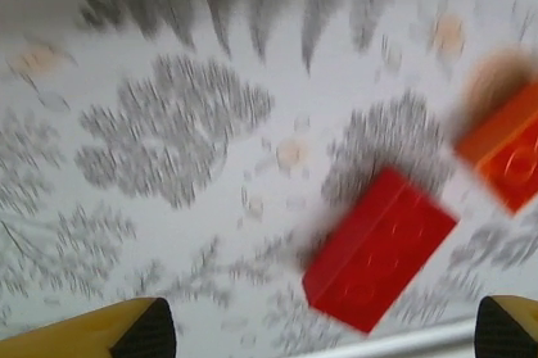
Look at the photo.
Q1. If a scanner read this picture from top to bottom, which of the orange brick near [527, 145] or the red brick near [378, 248] would get scanned last?
[a] the red brick [b] the orange brick
A1. a

Q2. To avoid crossing, the arm entering from the image's right edge should take which object, the red brick near [378, 248] or the orange brick near [527, 145]?
[a] the orange brick [b] the red brick
A2. a

Q3. If the red brick near [378, 248] were pushed directly away from the orange brick near [527, 145], would it move to the right or left in the image?
[a] right [b] left
A3. b

